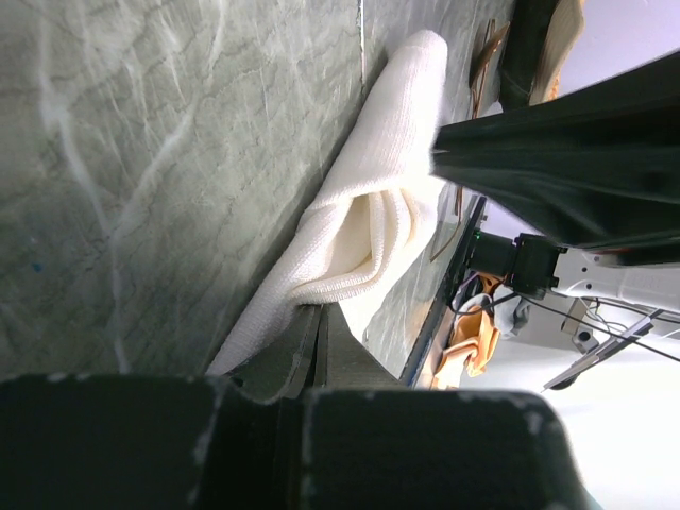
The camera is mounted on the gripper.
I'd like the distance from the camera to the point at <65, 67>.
approximately 2.4 in
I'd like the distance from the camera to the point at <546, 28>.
approximately 16.5 in
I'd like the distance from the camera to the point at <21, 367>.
approximately 2.6 in
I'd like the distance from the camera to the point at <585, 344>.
approximately 38.9 in
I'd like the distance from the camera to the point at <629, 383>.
approximately 45.5 in
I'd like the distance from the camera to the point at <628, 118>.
approximately 5.5 in
